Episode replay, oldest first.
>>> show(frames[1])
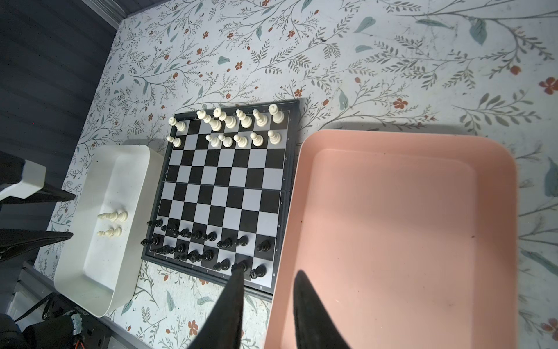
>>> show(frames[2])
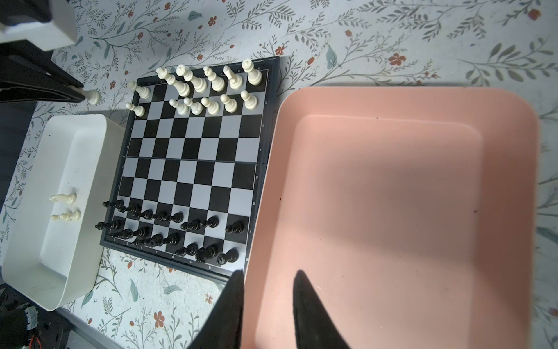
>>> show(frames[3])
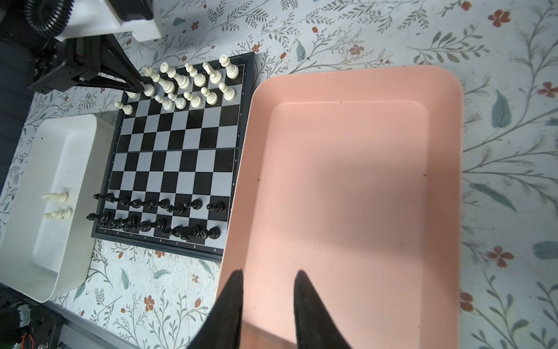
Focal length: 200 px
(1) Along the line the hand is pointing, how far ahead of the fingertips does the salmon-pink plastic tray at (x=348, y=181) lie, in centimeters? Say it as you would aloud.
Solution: Twelve centimetres
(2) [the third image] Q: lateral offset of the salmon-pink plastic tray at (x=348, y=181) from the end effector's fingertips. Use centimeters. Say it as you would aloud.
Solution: Right by nine centimetres
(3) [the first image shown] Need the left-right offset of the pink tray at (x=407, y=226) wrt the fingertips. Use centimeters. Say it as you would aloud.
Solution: Right by fifteen centimetres
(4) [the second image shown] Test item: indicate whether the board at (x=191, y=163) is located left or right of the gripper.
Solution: Left
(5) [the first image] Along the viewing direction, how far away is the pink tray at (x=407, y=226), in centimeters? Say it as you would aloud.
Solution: Twenty-one centimetres
